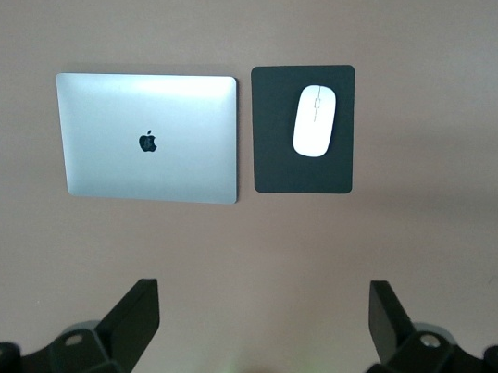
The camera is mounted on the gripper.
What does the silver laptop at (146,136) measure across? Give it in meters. Looks like 0.209 meters.
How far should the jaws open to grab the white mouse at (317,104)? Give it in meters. Somewhere near 0.056 meters.
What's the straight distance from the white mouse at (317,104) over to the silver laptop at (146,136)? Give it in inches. My estimate is 11.3 inches.
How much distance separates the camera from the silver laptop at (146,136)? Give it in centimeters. Roughly 59.8 centimeters from the viewpoint.
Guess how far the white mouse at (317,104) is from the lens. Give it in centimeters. Estimated at 54.6 centimeters.
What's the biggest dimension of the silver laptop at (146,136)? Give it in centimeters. Estimated 30.3 centimeters.
